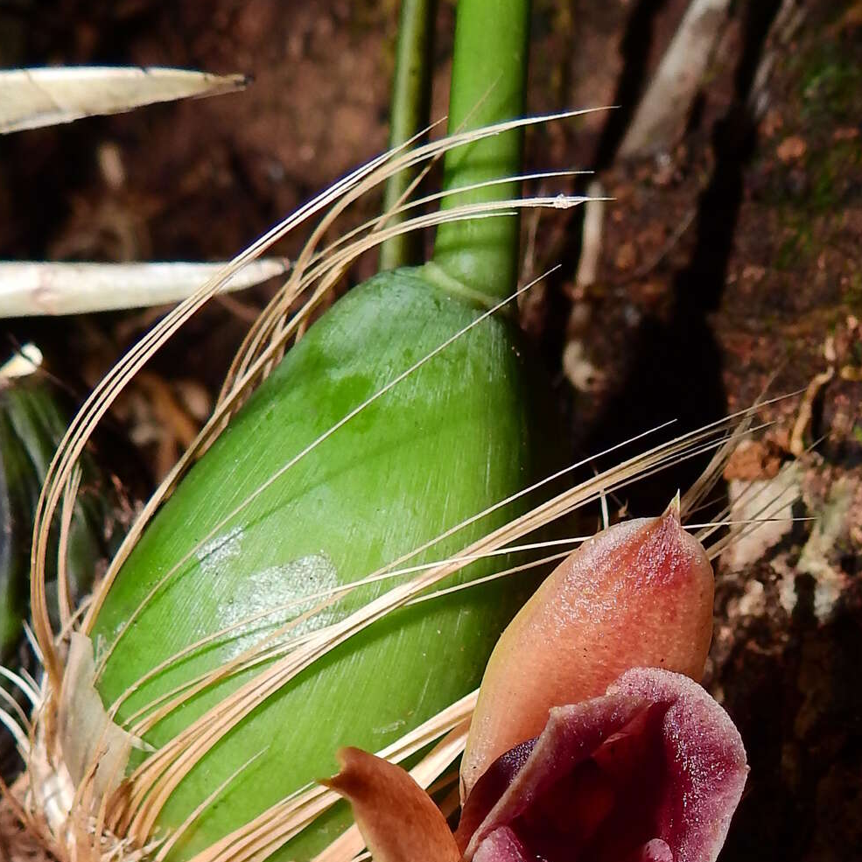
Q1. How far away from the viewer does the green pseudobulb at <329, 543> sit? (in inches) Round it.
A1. 4 inches

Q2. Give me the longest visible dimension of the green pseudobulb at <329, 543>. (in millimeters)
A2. 39 millimeters

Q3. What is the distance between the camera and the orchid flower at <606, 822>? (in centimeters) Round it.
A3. 10 centimeters

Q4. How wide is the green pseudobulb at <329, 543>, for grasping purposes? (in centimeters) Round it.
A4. 2 centimeters

